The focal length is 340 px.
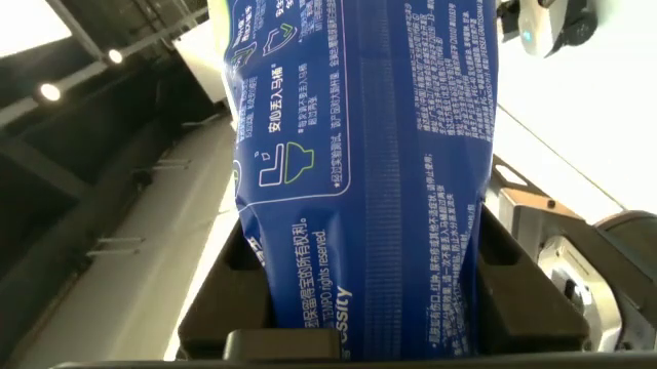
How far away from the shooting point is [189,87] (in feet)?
14.253

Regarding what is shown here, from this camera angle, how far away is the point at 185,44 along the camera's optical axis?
3.963 metres

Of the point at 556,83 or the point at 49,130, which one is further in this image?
the point at 49,130

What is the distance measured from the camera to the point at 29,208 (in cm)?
279.0

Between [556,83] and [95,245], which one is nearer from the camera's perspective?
[556,83]

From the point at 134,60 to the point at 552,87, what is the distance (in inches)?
171.64

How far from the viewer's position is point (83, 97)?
3.370m

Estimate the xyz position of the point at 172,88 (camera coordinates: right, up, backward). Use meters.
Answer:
(-2.006, 1.223, -4.341)

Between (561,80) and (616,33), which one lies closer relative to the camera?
(616,33)

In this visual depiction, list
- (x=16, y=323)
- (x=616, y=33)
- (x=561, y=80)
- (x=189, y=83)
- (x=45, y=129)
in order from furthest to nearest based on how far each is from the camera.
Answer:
(x=189, y=83) > (x=45, y=129) > (x=16, y=323) > (x=561, y=80) > (x=616, y=33)

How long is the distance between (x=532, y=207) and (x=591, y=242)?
0.089 metres

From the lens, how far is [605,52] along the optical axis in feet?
4.339

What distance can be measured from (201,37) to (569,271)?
14.105 feet

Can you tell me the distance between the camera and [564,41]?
138.5 centimetres

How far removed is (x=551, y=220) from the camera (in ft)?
1.609

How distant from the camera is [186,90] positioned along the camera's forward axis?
4350 mm

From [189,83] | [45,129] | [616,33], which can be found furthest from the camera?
[189,83]

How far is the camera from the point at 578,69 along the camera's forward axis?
149.4 cm

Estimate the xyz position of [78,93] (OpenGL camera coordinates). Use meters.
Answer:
(-2.496, 0.893, -3.337)

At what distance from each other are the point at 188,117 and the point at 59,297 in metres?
2.526

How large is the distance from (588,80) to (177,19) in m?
4.854

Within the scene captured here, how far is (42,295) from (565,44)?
3.843 metres

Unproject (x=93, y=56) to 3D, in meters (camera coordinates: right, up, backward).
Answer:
(-2.358, 1.272, -3.361)
